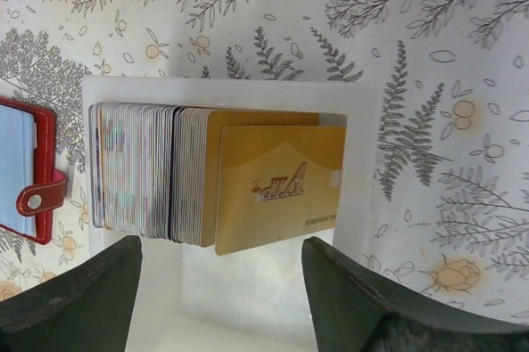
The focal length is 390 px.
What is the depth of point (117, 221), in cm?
16.4
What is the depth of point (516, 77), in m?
0.170
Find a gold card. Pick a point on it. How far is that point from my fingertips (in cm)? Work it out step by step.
Where the fingertips would meet: at (221, 245), depth ≈ 14.9 cm
Gold card: at (281, 161), depth ≈ 15.8 cm
Forward = object depth − fingertip depth = 15.8 − 14.9 = 0.9 cm
Right of the fingertips ≈ 2.5 cm
Down from the fingertips ≈ -3.3 cm
Distance = √(forward² + right² + down²) = √(0.9² + 2.5² + (-3.3)²) = 4.2 cm
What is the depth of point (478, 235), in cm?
18.9
